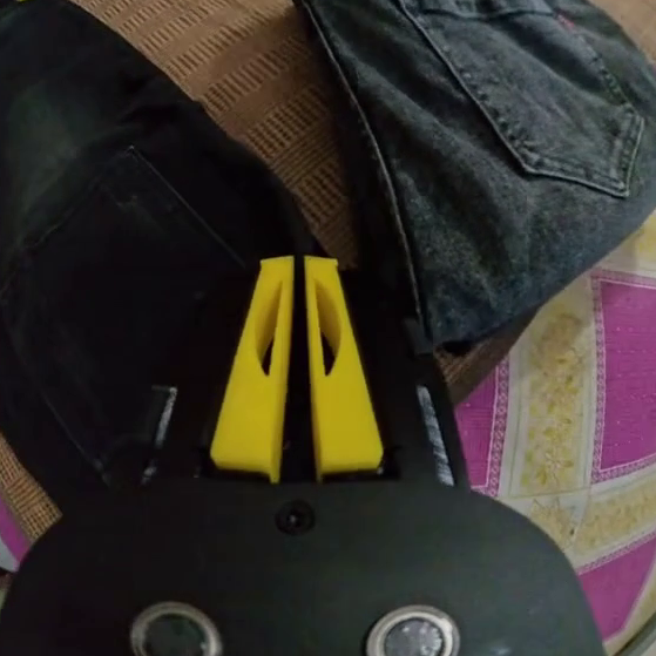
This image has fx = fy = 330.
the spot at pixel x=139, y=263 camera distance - 9 inches
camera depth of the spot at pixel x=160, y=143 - 9 inches
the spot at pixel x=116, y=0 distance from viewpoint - 10 inches
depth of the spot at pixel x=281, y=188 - 9 inches
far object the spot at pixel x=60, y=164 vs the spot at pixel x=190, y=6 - the spot at pixel x=190, y=6
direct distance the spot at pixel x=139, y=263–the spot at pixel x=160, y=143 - 4 inches
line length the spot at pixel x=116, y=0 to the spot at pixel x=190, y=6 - 6 inches
